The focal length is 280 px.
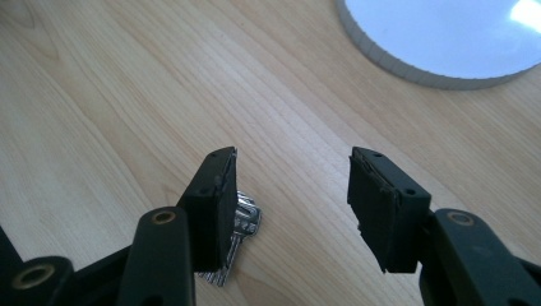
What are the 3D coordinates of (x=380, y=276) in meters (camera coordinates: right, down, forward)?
(0.068, 0.076, 0.169)

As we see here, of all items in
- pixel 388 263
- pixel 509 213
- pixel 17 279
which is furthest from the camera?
pixel 509 213

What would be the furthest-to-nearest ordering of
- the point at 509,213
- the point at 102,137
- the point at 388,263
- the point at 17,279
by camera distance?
the point at 102,137 → the point at 509,213 → the point at 388,263 → the point at 17,279

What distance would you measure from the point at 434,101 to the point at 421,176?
0.055 m

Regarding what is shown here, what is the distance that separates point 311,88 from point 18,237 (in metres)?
0.225

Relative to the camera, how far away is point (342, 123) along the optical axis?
192mm

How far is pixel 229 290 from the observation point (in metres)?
0.171

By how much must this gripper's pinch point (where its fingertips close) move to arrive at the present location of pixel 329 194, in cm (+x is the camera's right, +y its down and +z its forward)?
(3.0, 2.1, 6.9)

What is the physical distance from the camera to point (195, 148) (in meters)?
0.194

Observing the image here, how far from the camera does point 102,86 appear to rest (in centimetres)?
20.9

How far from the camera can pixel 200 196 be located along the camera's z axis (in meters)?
0.072

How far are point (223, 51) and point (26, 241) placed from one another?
189 mm

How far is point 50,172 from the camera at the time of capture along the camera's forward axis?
0.641 ft

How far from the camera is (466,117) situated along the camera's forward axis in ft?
0.618

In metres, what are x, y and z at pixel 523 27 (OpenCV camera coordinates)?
(0.174, -0.086, 0.190)

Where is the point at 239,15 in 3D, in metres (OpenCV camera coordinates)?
(-0.024, -0.107, 0.217)

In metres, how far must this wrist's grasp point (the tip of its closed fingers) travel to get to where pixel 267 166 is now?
0.076

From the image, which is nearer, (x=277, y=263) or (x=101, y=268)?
(x=101, y=268)

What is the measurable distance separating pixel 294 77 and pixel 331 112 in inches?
1.49

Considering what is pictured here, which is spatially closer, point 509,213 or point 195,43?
point 509,213

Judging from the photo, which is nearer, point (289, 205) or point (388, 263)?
point (388, 263)

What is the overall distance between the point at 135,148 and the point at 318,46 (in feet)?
0.499

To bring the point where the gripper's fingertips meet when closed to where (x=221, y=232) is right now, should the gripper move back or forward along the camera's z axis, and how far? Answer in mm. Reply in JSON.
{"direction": "back", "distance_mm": 37}

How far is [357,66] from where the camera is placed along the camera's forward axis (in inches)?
7.92

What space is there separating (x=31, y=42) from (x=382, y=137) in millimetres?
282

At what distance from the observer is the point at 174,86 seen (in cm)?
20.6

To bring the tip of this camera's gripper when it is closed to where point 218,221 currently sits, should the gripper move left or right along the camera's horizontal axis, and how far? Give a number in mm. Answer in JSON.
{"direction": "left", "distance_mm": 22}
